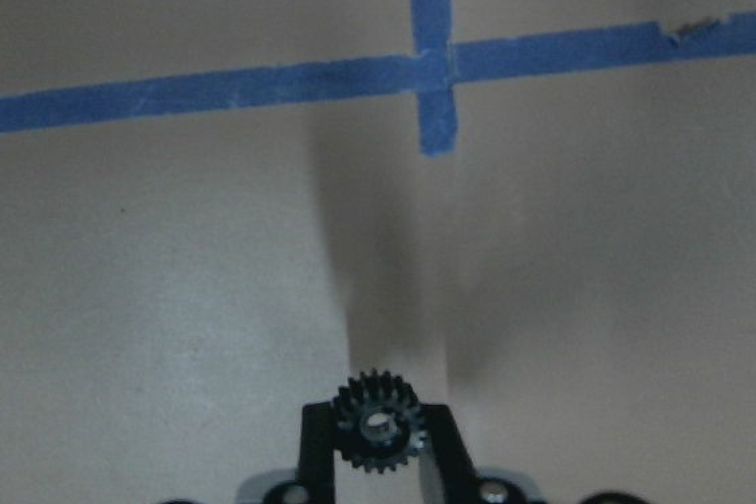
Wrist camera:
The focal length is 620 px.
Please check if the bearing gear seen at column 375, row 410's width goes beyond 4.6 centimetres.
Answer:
No.
